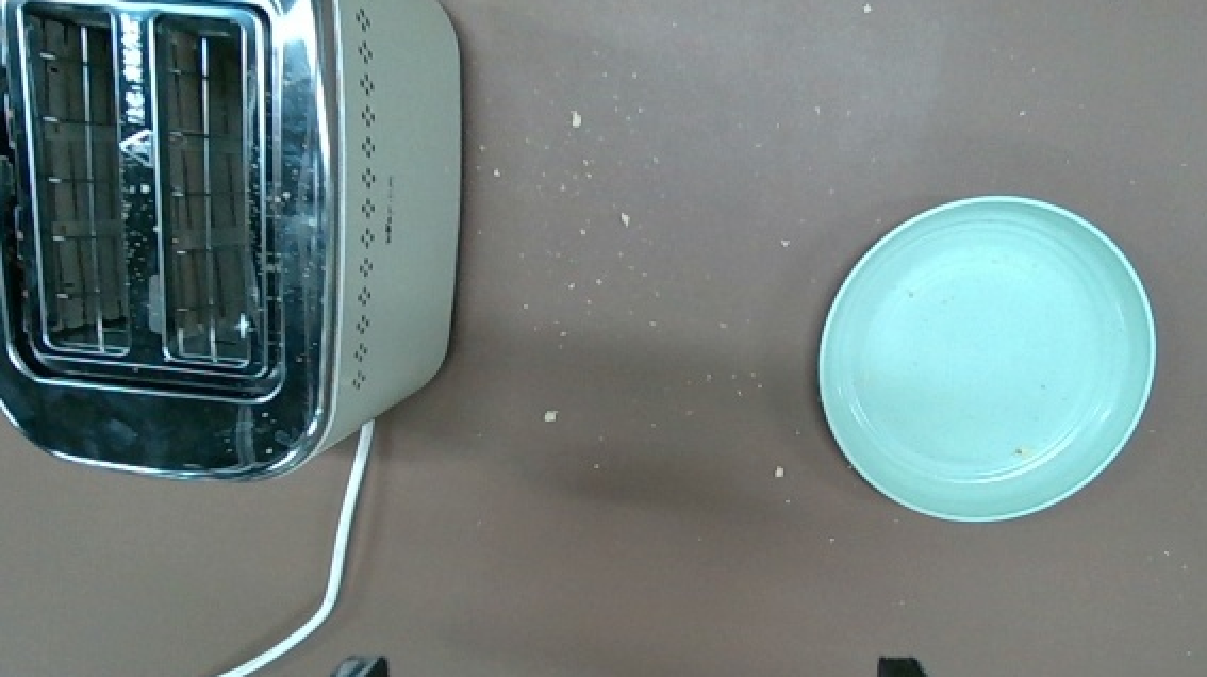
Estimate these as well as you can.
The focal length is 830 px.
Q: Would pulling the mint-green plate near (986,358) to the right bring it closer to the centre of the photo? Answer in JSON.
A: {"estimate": "no"}
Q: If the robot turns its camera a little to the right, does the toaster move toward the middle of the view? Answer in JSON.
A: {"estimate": "no"}
